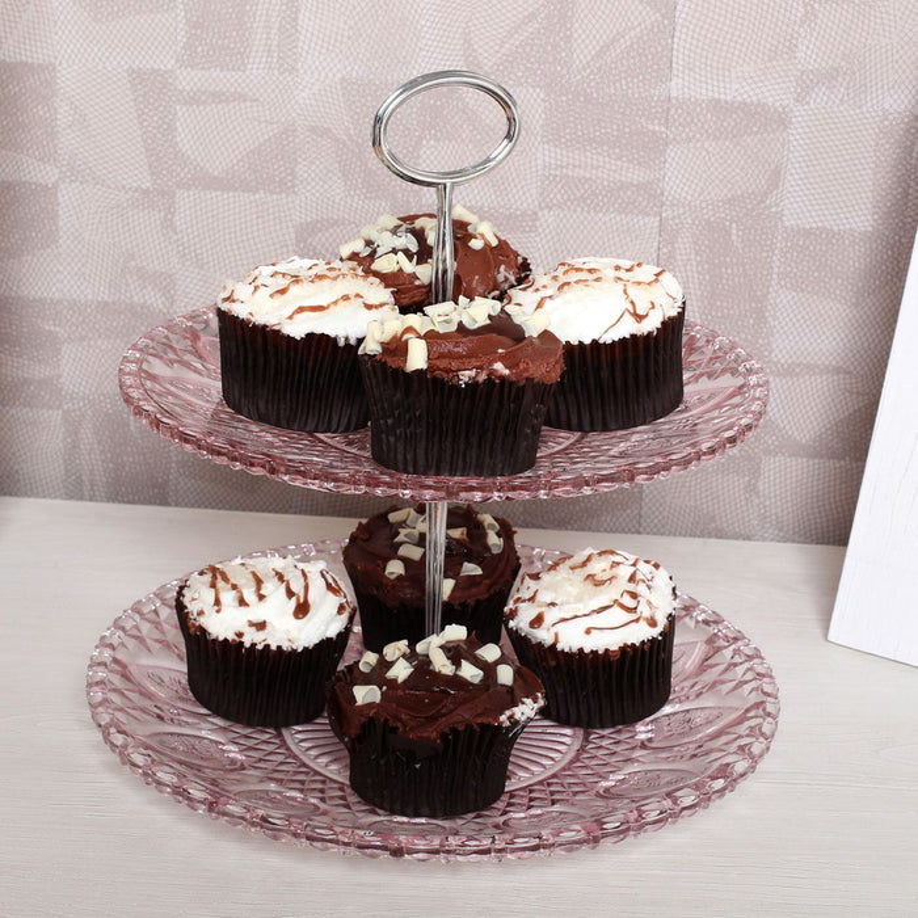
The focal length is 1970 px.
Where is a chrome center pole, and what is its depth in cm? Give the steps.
Location: (443, 251)
Endpoints: (432, 632), (447, 70)
Size in the image = sqrt((447 - 432)**2 + (632 - 70)**2) = 562 px
Actual size ~ 21.5 cm
Distance from the camera = focal length * actual size / size in the image = 1970 * 21.5 / 562 = 75.4 cm
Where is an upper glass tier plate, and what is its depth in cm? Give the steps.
Location: (345, 459)
Endpoints: (135, 412), (749, 433)
Size in the image = sqrt((749 - 135)**2 + (433 - 412)**2) = 614 px
Actual size ~ 23.9 cm
Distance from the camera = focal length * actual size / size in the image = 1970 * 23.9 / 614 = 76.7 cm
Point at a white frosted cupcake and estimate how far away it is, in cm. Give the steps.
Location: (597, 636)
Endpoints: (571, 556), (624, 723)
Size in the image = sqrt((624 - 571)**2 + (723 - 556)**2) = 175 px
Actual size ~ 7.4 cm
Distance from the camera = focal length * actual size / size in the image = 1970 * 7.4 / 175 = 83.3 cm
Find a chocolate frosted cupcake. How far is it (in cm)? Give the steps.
Location: (433, 721)
Endpoints: (346, 748), (540, 687)
Size in the image = sqrt((540 - 346)**2 + (748 - 687)**2) = 203 px
Actual size ~ 7.9 cm
Distance from the camera = focal length * actual size / size in the image = 1970 * 7.9 / 203 = 76.7 cm
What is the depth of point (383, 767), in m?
0.763
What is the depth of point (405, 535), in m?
0.889
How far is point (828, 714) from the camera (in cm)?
87.4
